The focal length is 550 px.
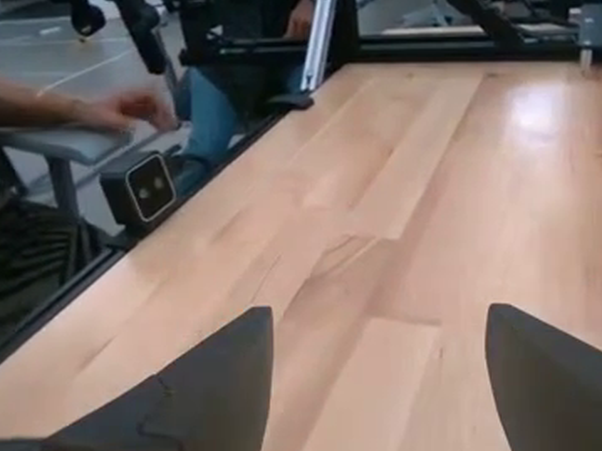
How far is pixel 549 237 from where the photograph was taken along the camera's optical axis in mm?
349

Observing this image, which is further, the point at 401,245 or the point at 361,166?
the point at 361,166

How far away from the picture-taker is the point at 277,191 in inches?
18.35

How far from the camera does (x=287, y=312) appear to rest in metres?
0.329

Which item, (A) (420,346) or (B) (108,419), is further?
(A) (420,346)

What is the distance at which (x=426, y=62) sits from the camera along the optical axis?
2.347ft

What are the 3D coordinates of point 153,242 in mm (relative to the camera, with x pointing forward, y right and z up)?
(427, -113, -13)

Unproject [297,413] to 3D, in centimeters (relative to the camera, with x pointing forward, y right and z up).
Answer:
(26.4, -0.1, -9.2)

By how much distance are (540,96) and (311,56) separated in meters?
0.286

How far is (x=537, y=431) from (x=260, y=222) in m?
0.352

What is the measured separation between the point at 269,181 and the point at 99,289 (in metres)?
0.172

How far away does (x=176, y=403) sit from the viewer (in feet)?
0.214

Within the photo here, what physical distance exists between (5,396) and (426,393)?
0.759 ft

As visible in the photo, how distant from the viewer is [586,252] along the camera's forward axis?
0.330m

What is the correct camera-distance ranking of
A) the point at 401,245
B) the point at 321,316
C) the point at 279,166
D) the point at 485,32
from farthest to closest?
the point at 485,32, the point at 279,166, the point at 401,245, the point at 321,316

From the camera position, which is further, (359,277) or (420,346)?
(359,277)

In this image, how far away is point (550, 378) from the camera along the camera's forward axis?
0.078 m

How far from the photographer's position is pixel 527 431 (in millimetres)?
86

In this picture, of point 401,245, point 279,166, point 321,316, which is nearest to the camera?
point 321,316

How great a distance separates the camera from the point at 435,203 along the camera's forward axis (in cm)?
40.9

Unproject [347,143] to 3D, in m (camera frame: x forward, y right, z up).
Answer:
(0.529, 0.047, 0.080)

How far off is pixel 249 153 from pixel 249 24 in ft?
1.384

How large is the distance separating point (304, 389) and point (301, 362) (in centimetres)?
1.9
